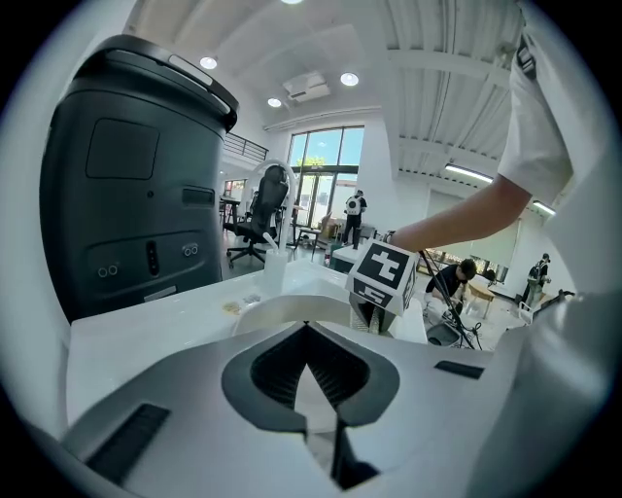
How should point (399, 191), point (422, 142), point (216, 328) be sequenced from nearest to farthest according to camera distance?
point (216, 328) → point (422, 142) → point (399, 191)

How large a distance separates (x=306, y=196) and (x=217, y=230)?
5.373 metres

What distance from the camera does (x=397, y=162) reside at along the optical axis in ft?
9.527

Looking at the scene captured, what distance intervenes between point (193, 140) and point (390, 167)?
15.765 feet

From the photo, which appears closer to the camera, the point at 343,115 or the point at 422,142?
the point at 422,142

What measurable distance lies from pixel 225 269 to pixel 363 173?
445.5 cm

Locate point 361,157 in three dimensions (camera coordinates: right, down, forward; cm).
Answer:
(168.0, -282.0, 395.8)

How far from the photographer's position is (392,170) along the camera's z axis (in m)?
3.299

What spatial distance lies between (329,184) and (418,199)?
2.918 meters

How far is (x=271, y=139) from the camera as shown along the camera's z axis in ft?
17.706

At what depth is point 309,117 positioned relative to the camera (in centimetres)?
408.1

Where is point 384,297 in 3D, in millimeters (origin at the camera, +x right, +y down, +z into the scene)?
(87, 55, 148)

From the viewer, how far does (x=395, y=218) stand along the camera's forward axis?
384.4 cm

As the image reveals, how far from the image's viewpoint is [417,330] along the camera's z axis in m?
0.277

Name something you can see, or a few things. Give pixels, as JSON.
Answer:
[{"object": "dark appliance", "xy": [136, 195]}]

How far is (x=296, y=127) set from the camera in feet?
15.658

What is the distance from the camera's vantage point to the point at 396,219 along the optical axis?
3.835 meters

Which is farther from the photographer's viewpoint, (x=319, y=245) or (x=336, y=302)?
(x=319, y=245)
